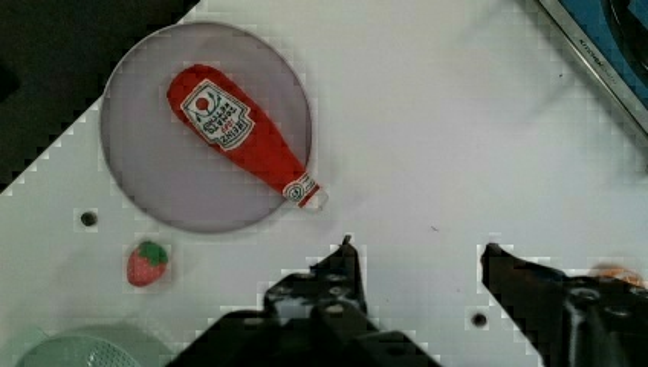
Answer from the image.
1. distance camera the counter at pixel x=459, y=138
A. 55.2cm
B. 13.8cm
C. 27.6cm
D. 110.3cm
A
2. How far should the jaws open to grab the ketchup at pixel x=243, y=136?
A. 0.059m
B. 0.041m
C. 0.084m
A
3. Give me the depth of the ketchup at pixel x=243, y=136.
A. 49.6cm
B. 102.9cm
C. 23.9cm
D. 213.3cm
A
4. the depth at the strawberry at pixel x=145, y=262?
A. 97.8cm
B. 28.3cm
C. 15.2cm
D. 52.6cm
D
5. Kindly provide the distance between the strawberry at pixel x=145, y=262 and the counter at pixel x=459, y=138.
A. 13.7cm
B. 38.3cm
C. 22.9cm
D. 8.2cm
B
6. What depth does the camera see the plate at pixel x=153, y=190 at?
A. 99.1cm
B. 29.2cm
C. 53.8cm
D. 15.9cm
C
